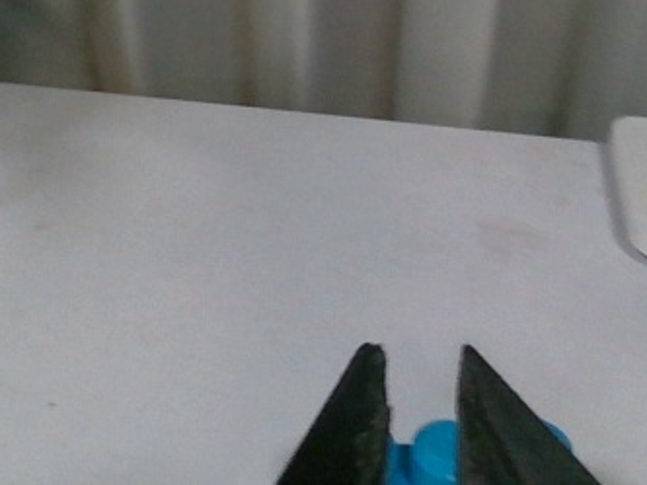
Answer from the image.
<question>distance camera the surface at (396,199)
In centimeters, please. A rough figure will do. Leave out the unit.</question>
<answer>51</answer>
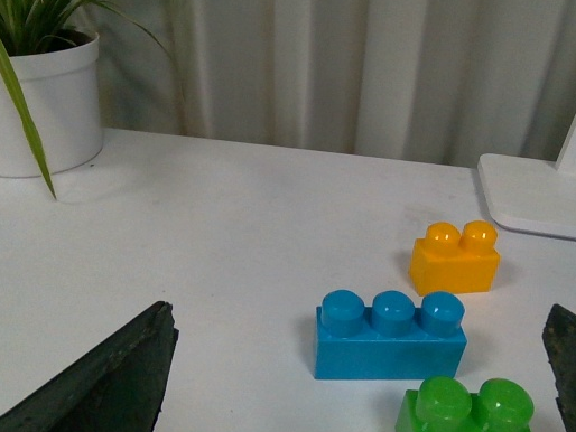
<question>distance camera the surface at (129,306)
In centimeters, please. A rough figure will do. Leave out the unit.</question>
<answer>35</answer>
